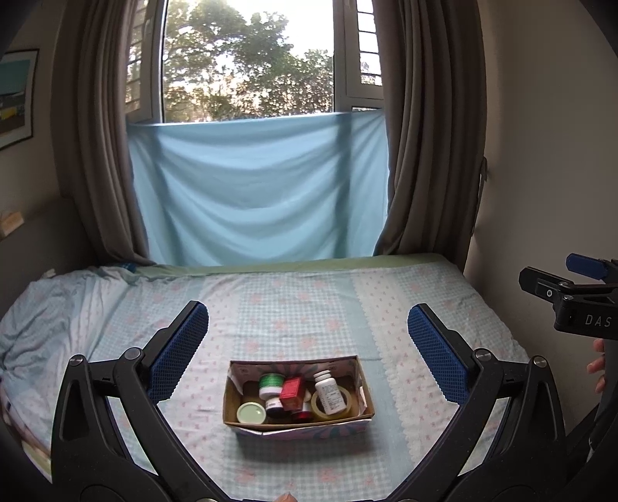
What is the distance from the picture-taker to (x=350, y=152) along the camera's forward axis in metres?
1.043

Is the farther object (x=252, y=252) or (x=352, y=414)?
(x=252, y=252)

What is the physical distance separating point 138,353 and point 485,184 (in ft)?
4.060

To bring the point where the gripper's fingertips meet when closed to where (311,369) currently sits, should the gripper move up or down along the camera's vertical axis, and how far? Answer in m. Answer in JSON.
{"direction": "down", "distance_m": 0.291}

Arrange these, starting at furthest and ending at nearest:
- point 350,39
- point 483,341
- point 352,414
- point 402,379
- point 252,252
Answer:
point 252,252, point 350,39, point 483,341, point 402,379, point 352,414

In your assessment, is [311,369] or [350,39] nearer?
[311,369]

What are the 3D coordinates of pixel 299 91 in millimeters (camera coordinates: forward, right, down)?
(936, -50, -657)

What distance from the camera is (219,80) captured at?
87.2 centimetres

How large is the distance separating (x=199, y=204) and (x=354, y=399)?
1.056m

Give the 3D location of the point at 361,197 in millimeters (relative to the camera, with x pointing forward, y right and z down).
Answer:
(1147, 252, -194)

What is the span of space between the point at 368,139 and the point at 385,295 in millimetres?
691

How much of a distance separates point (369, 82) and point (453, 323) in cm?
106.2

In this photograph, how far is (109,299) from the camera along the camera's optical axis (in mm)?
677

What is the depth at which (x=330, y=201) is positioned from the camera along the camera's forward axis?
1.144m

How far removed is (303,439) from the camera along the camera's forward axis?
39.5 centimetres

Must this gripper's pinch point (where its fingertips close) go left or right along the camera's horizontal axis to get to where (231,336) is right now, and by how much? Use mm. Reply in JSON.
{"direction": "left", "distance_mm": 245}

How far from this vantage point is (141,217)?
40.34 inches

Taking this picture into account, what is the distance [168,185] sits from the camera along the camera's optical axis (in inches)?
40.37

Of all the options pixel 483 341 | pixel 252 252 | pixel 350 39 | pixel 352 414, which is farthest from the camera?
pixel 252 252

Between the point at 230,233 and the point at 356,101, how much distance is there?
88.9 cm

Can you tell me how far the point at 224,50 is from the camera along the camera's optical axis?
80.1 centimetres

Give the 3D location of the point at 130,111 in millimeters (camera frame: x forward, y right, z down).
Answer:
(824, -914, -638)

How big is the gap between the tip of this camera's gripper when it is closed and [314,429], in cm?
43.4

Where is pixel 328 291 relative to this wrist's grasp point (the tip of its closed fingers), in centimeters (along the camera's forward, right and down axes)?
(72.6, 6.6, 16.6)

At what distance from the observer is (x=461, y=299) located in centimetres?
76.4

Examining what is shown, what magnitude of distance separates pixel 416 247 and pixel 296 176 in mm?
663

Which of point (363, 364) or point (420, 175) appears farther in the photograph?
point (420, 175)
